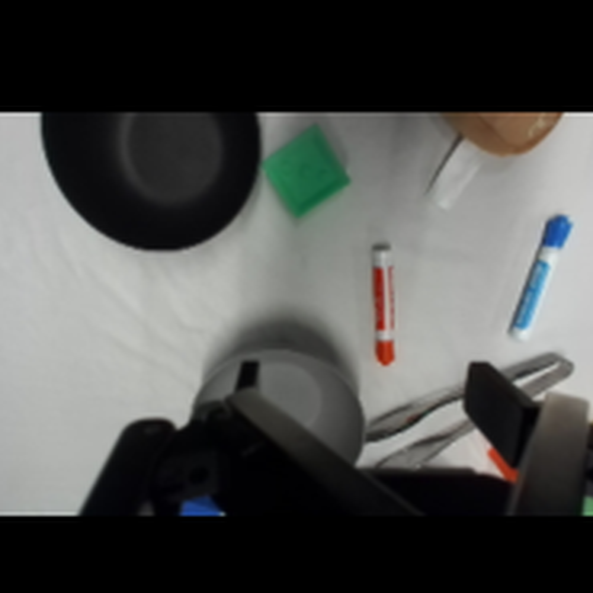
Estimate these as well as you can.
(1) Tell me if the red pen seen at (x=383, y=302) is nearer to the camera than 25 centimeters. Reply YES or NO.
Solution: NO
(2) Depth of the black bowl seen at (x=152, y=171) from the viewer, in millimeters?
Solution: The black bowl seen at (x=152, y=171) sits about 379 millimeters away.
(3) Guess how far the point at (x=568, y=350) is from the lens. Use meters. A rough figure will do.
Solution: 0.43 meters.
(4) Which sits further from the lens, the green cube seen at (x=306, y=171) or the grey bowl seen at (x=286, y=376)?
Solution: Probably the grey bowl.
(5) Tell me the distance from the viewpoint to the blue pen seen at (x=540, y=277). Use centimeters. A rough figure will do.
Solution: Close to 40 centimeters.
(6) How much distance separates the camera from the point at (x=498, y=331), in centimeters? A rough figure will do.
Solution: It's roughly 42 centimeters from the lens.
